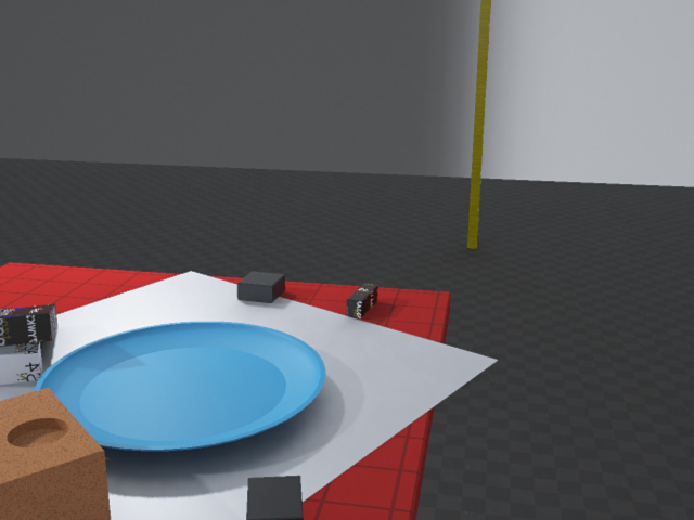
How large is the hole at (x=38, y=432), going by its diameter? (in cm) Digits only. 4
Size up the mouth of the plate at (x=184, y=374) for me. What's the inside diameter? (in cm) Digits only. 24
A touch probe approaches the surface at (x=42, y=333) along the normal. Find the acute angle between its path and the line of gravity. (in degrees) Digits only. 74
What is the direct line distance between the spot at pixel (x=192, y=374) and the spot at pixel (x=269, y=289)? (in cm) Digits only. 20
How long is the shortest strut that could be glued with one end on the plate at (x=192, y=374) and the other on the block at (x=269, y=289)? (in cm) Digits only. 10
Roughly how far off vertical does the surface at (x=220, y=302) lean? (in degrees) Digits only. 90
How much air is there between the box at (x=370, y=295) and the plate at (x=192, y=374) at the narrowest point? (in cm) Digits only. 11
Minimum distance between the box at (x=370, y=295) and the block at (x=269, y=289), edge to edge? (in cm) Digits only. 9
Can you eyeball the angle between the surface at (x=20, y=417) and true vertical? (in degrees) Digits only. 89
